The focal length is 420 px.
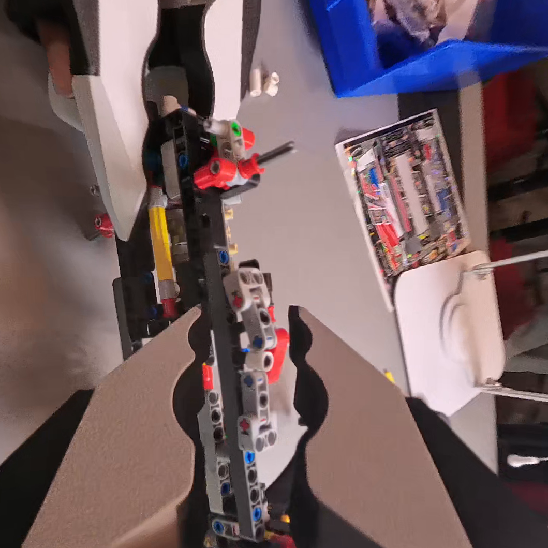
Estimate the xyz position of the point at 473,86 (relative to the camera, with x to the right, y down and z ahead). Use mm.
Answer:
(256, -230, 608)

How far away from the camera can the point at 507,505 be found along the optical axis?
0.216ft

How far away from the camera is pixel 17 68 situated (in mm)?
230

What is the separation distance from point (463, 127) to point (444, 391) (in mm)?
332

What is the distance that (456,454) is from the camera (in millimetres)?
76

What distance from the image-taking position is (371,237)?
0.412 m

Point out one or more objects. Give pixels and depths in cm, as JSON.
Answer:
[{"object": "chassis", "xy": [229, 389], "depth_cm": 15.3}]

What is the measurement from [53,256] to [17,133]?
0.063 m

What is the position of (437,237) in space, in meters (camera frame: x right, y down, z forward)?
(0.181, -0.033, 0.493)

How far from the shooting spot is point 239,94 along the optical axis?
219mm

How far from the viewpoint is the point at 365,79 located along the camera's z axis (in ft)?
1.199

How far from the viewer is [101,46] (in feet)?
0.520

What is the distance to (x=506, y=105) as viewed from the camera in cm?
200.2

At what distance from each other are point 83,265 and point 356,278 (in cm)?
24.0
